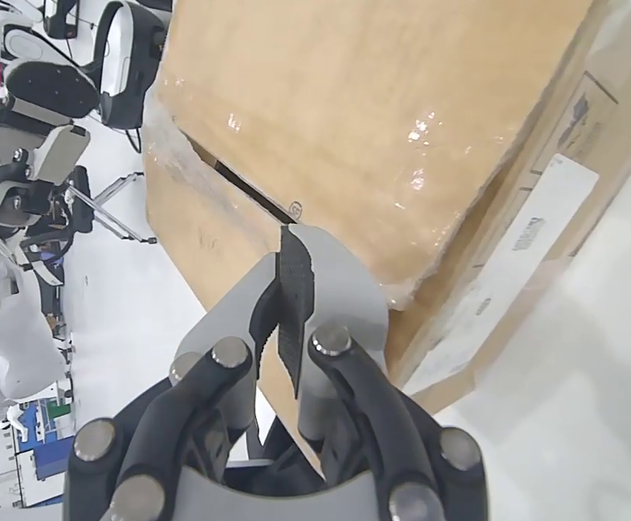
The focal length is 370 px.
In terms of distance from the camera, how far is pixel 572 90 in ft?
0.359

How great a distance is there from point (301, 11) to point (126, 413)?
0.600 ft

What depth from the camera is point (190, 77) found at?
0.261 meters

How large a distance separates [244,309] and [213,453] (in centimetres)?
3.6

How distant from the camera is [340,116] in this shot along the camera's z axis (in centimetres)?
15.6

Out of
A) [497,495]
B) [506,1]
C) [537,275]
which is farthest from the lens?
[497,495]

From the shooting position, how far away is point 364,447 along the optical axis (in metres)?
0.071

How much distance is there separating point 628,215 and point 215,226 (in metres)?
0.253

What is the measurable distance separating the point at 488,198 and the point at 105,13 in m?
2.437

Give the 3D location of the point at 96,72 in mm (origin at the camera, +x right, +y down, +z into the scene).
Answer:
(-1253, -1074, 1961)

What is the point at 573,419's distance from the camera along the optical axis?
0.815 ft

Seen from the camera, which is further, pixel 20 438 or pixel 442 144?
pixel 20 438

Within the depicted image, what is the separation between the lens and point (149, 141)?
317 mm

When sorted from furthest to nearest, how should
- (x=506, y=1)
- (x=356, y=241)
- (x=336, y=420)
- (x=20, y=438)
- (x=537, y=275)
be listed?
(x=20, y=438) → (x=537, y=275) → (x=356, y=241) → (x=506, y=1) → (x=336, y=420)

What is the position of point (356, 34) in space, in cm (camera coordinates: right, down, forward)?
(1.6, -9.2, 14.8)

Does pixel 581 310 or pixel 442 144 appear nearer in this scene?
pixel 442 144

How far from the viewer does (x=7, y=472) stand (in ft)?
14.715

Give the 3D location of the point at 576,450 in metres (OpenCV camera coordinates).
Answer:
(0.175, 0.127, 0.248)

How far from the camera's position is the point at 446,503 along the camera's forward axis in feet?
0.208

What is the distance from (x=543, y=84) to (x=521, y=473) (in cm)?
28.7

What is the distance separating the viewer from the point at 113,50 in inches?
74.57

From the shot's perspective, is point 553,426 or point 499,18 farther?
point 553,426
